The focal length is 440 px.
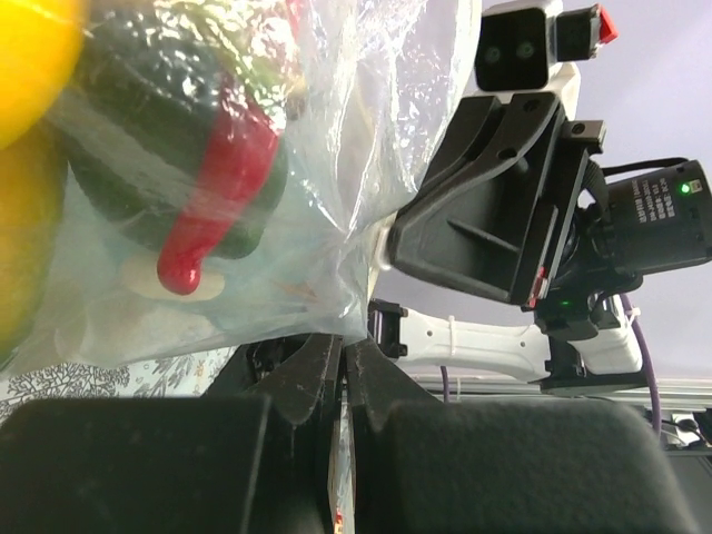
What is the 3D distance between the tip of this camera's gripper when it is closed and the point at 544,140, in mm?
135

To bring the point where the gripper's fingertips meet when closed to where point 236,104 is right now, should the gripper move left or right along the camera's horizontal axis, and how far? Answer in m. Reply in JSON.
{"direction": "left", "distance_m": 0.017}

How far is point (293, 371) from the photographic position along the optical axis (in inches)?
3.64

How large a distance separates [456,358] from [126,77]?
0.487m

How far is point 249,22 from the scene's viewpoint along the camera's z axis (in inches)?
2.71

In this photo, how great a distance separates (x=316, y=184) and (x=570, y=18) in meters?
0.204

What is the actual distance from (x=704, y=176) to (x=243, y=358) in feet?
1.285

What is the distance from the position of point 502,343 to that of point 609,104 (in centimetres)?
38.4

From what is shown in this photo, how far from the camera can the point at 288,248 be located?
0.094 m

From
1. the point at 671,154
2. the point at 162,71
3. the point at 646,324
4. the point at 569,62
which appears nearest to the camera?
the point at 162,71

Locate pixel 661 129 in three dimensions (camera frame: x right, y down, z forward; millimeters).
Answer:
(437, -197, 599)

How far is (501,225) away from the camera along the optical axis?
0.206 metres

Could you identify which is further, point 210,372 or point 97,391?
point 210,372

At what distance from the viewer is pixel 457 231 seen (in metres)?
0.183

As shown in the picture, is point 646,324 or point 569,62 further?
point 646,324

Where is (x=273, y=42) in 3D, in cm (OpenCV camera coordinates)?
(-1.2, -3.8, 7.2)

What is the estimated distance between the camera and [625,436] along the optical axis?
0.032m

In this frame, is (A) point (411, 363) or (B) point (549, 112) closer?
(B) point (549, 112)

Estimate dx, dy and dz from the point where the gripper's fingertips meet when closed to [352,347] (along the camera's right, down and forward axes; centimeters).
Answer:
(0.3, 0.1, -3.9)

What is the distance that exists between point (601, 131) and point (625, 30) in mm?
527

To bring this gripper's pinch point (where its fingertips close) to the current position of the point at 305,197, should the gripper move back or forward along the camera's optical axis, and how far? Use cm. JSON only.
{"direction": "back", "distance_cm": 6.3}

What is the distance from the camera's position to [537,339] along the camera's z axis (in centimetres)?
52.6

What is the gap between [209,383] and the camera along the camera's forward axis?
377mm

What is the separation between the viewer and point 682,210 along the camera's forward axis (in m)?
0.232

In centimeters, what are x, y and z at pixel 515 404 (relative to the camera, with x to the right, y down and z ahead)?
(1.3, 1.0, 3.4)

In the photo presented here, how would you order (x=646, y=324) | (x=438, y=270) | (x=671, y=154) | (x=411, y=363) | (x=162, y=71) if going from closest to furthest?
(x=162, y=71), (x=438, y=270), (x=411, y=363), (x=671, y=154), (x=646, y=324)
